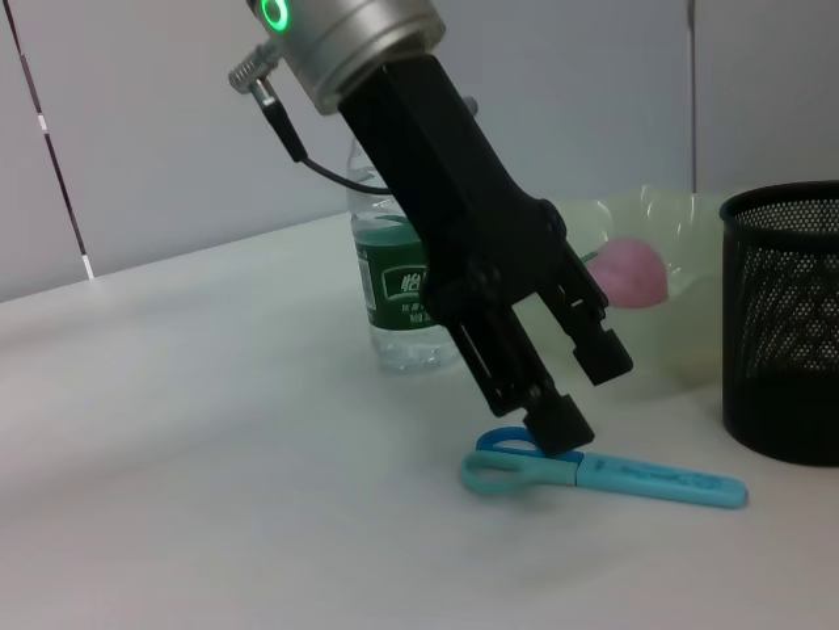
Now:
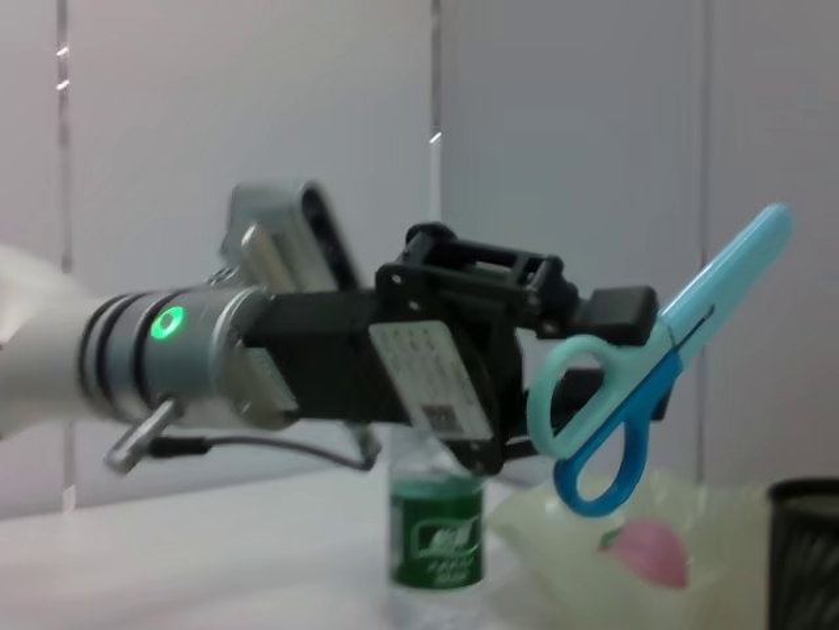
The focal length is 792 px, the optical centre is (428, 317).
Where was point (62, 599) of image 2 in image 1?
[79, 366]
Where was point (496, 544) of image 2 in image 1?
hidden
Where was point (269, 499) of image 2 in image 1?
[276, 248]
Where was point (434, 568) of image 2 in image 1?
[407, 310]
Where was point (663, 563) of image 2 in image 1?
[638, 281]
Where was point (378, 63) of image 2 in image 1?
out of view
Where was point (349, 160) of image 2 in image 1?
out of view
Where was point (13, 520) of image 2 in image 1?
[37, 293]
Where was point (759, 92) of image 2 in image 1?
out of view
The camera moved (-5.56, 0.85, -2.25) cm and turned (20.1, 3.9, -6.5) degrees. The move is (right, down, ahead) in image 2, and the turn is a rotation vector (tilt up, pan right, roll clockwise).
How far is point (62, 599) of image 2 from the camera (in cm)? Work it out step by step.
Match in image 1: (79, 366)
Lens distortion: small
With the camera's turn undone = (79, 366) rotated by (-20.1, -3.9, 6.5) degrees = (-40, 620)
Shift in x = -40 − 62 = -102 px
Pixels from centre = -40 − 428 = -468 px
Depth = (focal length × move right − pixels from centre × move ahead) ÷ shift = (792 × (-5.56) − (-468) × (-2.25)) ÷ (-102) = (-4403.52 − 1053) ÷ (-102) = -5456.52 ÷ (-102) = 53.5 cm
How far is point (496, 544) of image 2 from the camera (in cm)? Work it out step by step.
Match in image 1: hidden, so can't triangulate
Estimated depth ≈ 63.1 cm
